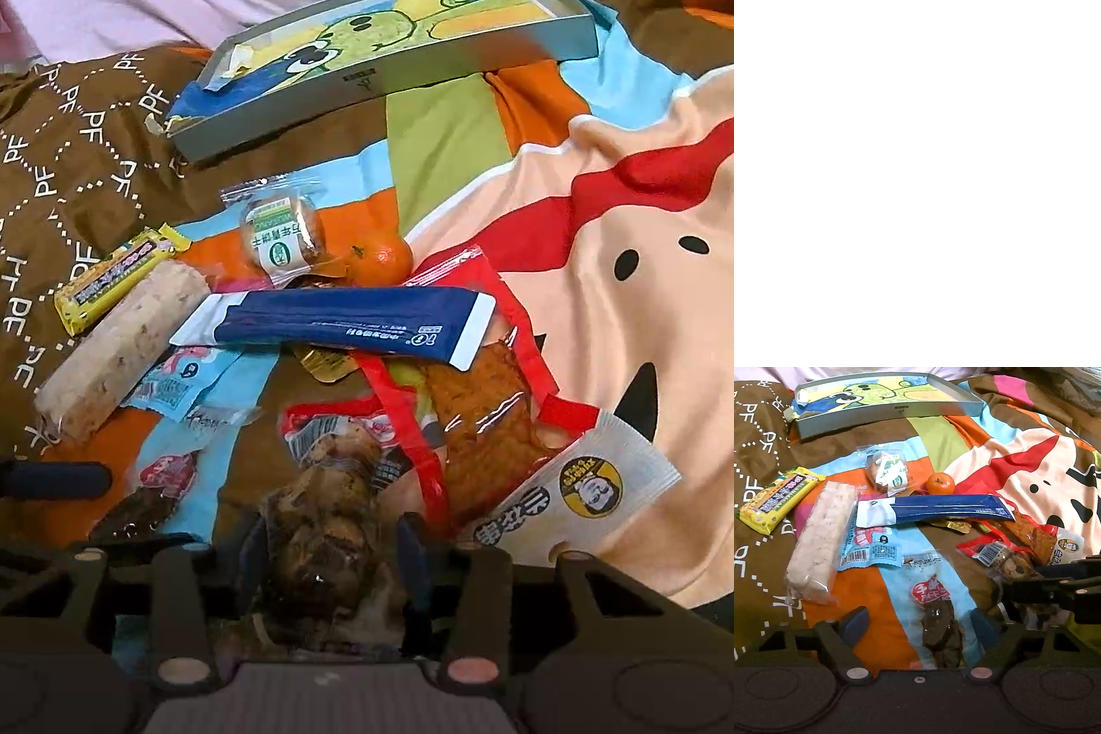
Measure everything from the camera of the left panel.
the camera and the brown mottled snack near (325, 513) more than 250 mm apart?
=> No
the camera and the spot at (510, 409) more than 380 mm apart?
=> No
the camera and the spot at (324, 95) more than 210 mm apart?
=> Yes
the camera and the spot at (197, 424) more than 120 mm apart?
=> Yes
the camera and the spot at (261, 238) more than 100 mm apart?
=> Yes
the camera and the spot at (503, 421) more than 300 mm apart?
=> No
